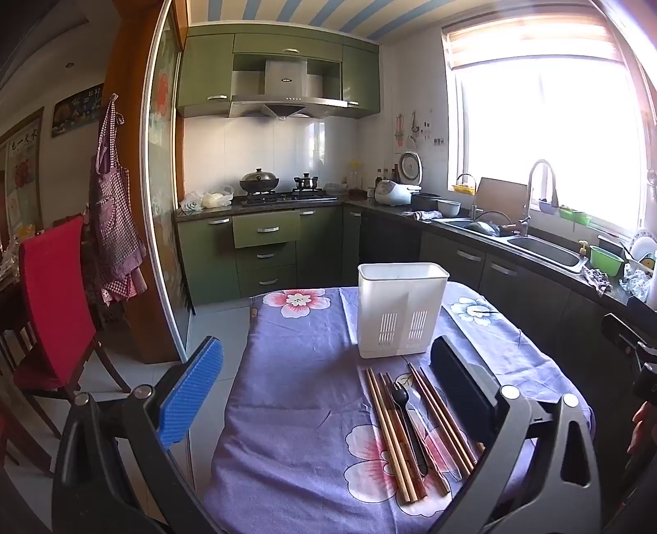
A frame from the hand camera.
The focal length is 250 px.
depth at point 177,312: 52.2 inches
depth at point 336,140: 92.1 inches
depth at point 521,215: 42.1 inches
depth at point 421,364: 15.7 inches
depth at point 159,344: 47.0 inches
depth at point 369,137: 88.5 inches
